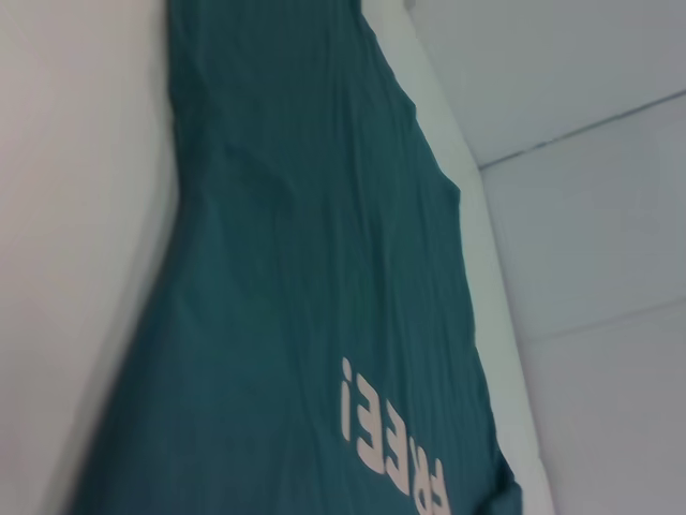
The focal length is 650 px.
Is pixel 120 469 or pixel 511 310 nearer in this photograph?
pixel 120 469

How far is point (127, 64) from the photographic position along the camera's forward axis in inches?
10.66

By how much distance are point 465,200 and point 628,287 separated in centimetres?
29.0

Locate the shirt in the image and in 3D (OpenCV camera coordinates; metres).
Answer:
(301, 269), at (-0.019, 0.004, 0.358)

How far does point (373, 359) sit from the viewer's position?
42.3cm

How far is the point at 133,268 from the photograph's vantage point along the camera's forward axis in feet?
0.77

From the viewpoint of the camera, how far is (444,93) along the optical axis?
1129 mm

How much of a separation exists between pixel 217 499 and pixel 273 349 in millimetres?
83

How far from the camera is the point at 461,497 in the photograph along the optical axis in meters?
0.51

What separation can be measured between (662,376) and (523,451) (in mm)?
267

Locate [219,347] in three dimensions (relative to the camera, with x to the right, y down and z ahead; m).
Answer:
(-0.045, 0.033, 0.253)

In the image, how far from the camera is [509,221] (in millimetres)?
1187

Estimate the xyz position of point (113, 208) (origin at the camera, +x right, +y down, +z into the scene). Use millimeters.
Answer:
(-79, -19, 234)

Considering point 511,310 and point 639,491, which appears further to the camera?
point 511,310

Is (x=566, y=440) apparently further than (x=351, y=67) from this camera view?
Yes

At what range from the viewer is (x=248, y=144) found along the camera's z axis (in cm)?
33.9

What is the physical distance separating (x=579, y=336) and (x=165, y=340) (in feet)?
3.02

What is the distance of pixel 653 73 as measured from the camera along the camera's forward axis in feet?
3.65
